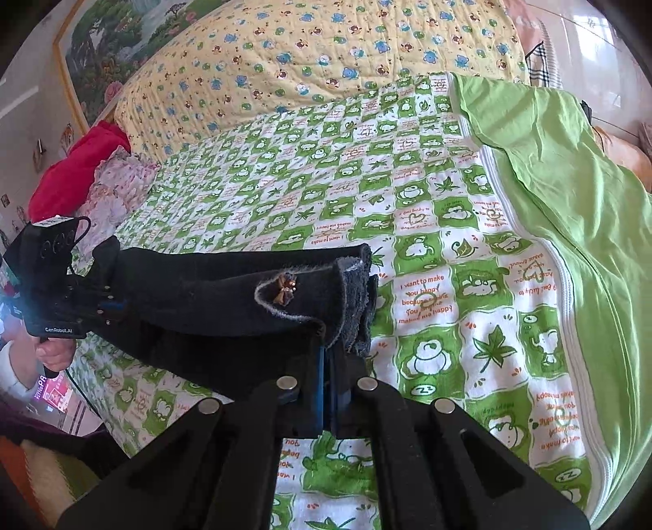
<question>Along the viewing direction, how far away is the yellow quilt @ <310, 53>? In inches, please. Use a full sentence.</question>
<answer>The camera is separated from the yellow quilt @ <310, 53> by 16.8 inches.</answer>
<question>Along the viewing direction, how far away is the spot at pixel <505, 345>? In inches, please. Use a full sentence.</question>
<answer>The camera is separated from the spot at pixel <505, 345> by 4.4 inches.</answer>
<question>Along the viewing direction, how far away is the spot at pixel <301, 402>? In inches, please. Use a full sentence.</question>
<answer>The camera is separated from the spot at pixel <301, 402> by 2.8 inches.</answer>
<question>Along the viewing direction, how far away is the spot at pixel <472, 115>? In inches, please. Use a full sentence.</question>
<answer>The camera is separated from the spot at pixel <472, 115> by 13.4 inches.</answer>
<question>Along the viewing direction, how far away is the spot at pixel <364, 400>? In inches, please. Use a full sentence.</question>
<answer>The camera is separated from the spot at pixel <364, 400> by 2.9 inches.</answer>
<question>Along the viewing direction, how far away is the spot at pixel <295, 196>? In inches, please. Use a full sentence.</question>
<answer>The camera is separated from the spot at pixel <295, 196> by 13.2 inches.</answer>
